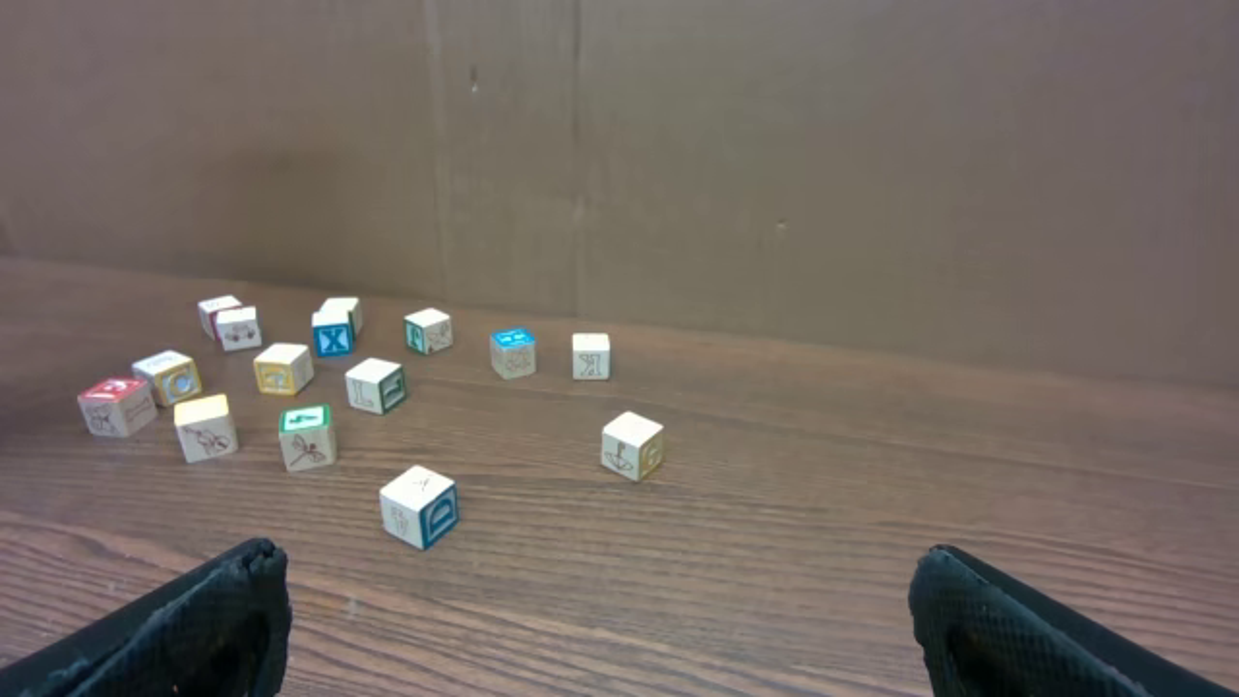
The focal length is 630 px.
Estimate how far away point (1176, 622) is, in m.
0.32
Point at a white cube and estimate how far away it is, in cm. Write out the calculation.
Position in the image: (630, 434)
Endpoints: (633, 413), (633, 479)
Size in the image = 479 - 413 = 66 px
Real size ≈ 4.3 cm
Distance from the camera = focal length · real size / size in the image = 630 · 4.3 / 66 = 41.0 cm
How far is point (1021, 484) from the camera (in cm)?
41.6
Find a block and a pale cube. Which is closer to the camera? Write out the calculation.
Block: pixel (419, 504), depth ≈ 34.0 cm
Pale cube: pixel (281, 364), depth ≈ 48.2 cm
Compare the depths: 34.0 < 48.2
Closer to the camera: block
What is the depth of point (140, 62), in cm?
66.0
